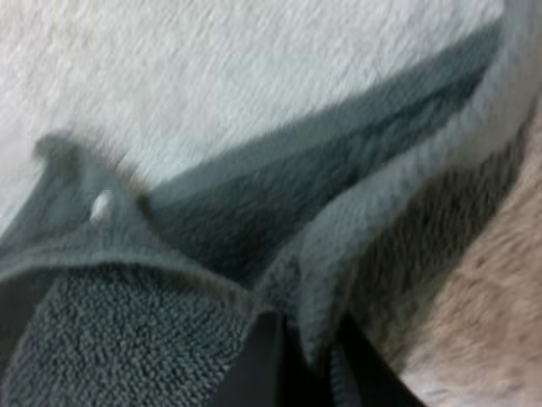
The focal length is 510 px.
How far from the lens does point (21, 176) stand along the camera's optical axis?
0.601 feet

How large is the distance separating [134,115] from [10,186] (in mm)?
57

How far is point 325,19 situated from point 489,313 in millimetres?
85

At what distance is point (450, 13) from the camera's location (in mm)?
126

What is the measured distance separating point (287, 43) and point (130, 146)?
0.203 ft

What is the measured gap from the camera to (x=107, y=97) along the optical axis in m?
0.173

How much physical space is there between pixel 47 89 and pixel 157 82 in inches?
1.82

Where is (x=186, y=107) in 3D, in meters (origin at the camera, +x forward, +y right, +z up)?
(0.162, -0.028, 0.033)

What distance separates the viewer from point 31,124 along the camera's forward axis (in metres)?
0.189

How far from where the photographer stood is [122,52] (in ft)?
0.544

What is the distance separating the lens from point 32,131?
0.189 meters

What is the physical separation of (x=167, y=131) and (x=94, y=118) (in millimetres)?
29

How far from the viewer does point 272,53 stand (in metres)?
0.146

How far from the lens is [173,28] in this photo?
15.6 cm

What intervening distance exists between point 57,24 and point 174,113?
5.2 cm

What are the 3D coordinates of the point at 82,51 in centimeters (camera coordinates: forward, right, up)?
(17.2, -6.4, 5.3)

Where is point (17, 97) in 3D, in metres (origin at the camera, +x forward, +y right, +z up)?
(0.189, -0.094, 0.041)

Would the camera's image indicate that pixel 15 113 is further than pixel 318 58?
Yes

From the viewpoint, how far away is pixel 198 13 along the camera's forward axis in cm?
15.2
